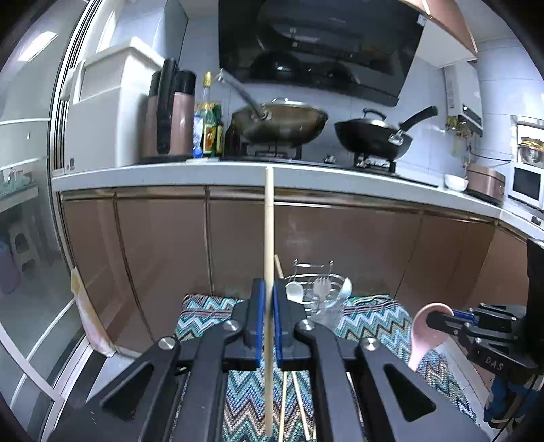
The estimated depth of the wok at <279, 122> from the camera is 56 cm.
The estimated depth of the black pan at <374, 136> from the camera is 58 cm.
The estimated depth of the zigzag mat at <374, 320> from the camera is 45 cm.
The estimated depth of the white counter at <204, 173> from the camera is 41 cm.
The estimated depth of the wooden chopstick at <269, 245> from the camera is 13 cm.
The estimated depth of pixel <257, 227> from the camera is 46 cm.
